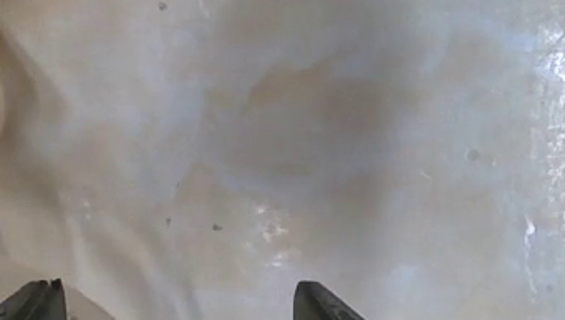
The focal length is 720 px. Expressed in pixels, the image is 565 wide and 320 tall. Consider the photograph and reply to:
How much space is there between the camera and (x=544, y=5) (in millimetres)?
157

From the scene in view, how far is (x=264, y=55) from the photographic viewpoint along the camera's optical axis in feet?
0.550

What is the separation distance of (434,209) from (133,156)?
0.075 metres

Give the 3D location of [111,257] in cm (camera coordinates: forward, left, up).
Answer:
(19.1, 4.7, -2.7)

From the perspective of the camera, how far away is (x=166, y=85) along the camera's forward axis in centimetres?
17.3

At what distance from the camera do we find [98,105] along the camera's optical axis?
177 mm

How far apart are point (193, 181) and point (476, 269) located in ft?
0.237

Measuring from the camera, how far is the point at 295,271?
0.185 meters

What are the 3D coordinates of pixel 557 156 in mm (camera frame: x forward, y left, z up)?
(167, -60, 0)

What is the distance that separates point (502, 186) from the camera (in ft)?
0.561

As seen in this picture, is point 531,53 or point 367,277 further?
point 367,277

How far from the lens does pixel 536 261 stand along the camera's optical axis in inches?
6.92

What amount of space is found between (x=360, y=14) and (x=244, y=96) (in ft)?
0.106

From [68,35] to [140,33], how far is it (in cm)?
1.8

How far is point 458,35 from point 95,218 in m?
0.100

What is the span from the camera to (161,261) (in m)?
0.189

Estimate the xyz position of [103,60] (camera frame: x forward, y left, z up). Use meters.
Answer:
(0.173, 0.044, 0.024)

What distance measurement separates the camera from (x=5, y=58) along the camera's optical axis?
0.176 meters

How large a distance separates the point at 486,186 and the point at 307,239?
0.144ft
